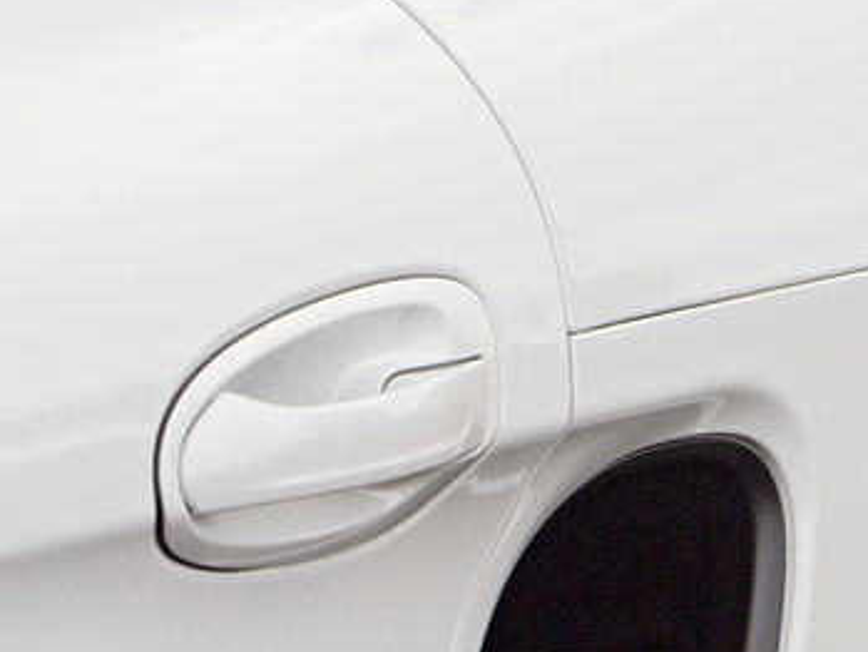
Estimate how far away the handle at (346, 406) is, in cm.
394.0
